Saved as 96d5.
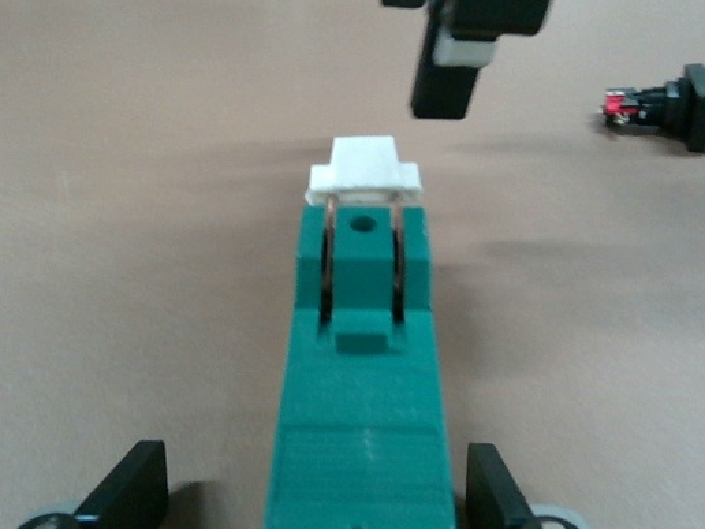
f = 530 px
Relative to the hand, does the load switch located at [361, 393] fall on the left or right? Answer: right
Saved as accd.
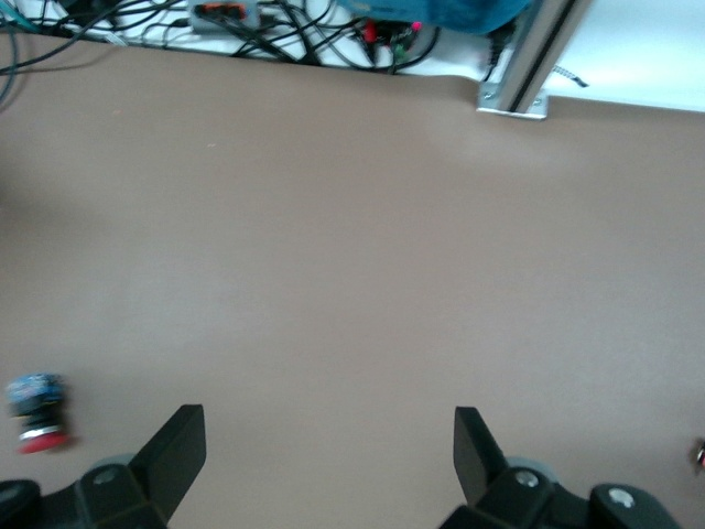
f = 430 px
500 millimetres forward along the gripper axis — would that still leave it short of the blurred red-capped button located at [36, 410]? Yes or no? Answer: no
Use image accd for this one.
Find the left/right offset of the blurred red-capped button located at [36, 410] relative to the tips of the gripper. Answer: left by 323 millimetres
